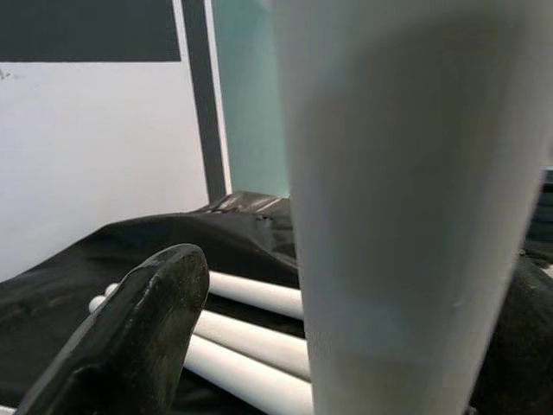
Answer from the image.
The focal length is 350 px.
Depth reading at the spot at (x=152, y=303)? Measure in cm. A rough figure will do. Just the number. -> 7
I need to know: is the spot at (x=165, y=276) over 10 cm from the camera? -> no
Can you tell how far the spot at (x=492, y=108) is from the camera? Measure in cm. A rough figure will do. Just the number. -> 5
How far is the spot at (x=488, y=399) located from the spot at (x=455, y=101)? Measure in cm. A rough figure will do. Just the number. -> 6
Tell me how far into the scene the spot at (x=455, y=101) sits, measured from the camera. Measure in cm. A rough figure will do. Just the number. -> 5
